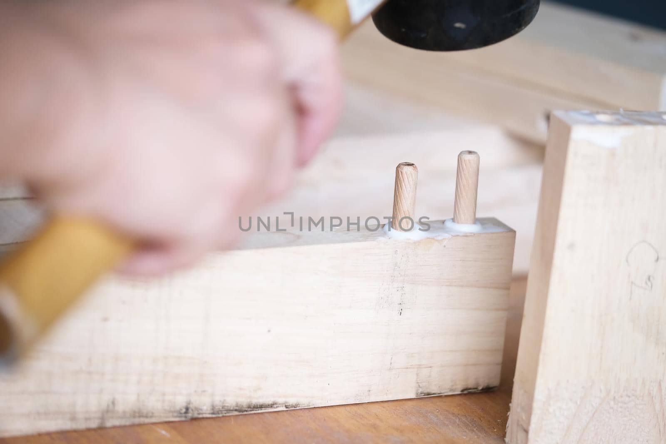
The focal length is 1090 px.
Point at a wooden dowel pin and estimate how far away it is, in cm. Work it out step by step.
Position in the image: (466, 187)
Opposite edges: (463, 223), (469, 151)
Size in pixels = √((469 - 463)² + (223 - 151)²) = 72 px
Real size ≈ 2.7 cm
Depth = focal length × real size / size in pixels = 1090 × 2.7 / 72 = 40.9 cm
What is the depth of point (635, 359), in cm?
38.2
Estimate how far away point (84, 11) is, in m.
0.25
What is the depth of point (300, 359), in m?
0.40
